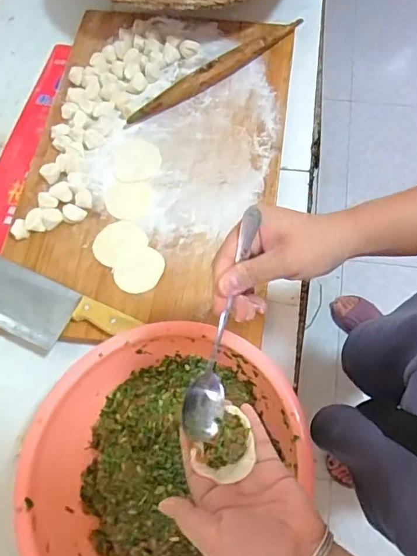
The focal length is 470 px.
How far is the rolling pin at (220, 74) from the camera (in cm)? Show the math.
Edges: (140, 123), (297, 20)
Real size ~ 30.1 cm
Size in the image = sqrt((297 - 140)**2 + (123 - 20)**2) = 188 px
Distance from the camera = focal length * real size / size in the image = 470 * 30.1 / 188 = 75.2 cm
